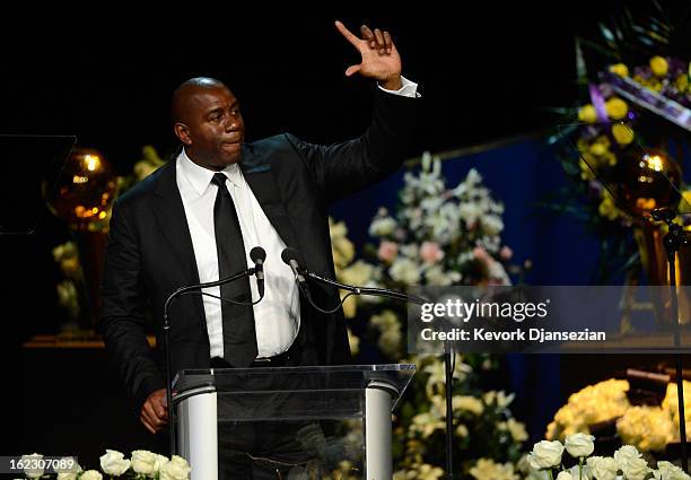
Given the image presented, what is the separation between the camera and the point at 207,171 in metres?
7.35

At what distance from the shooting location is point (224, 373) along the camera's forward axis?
17.5ft

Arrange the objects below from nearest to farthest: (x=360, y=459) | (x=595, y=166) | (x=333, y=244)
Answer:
(x=360, y=459), (x=595, y=166), (x=333, y=244)

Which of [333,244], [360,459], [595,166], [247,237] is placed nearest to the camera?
[360,459]

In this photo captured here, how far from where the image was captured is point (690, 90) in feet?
30.8

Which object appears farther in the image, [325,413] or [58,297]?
[58,297]

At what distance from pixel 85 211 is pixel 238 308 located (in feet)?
9.23

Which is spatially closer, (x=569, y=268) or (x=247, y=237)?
(x=247, y=237)

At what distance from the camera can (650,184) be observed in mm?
8352

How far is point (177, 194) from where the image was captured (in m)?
7.30

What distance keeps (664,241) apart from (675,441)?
1418 mm

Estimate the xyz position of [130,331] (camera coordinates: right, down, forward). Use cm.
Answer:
(-55, 23, 707)

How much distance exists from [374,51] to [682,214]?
1.36m

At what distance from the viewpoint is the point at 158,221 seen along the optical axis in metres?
7.21

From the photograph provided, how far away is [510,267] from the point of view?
10.3 metres

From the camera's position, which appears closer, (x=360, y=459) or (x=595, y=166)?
(x=360, y=459)

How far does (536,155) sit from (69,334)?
192cm

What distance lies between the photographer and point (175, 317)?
703 centimetres

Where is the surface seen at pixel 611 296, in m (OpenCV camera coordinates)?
(0.90, 0.19, 9.38)

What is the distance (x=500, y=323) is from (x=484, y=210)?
34.5 inches

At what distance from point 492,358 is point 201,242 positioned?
3249 millimetres

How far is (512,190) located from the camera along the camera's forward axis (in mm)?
10484

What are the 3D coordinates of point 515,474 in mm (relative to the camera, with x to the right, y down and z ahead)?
(607, 839, 9859)
